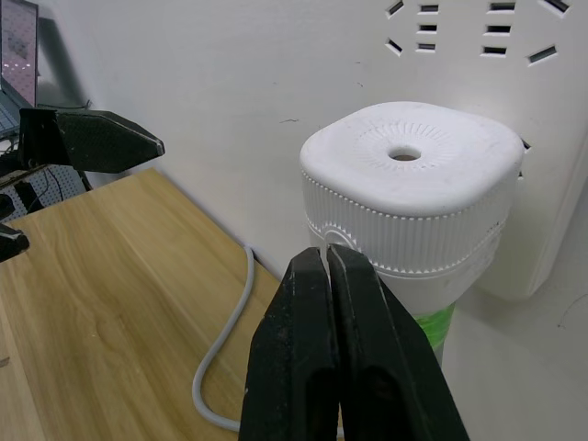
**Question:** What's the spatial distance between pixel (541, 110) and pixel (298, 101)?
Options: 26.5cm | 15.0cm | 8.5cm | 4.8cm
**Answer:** 15.0cm

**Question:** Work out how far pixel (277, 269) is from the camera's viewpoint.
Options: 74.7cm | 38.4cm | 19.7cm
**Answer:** 38.4cm

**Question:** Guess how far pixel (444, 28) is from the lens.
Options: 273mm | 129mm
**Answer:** 129mm

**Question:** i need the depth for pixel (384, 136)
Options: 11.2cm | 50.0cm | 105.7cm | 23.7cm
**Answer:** 11.2cm

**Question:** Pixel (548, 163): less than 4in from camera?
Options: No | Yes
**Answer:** No

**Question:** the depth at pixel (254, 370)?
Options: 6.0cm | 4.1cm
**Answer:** 6.0cm

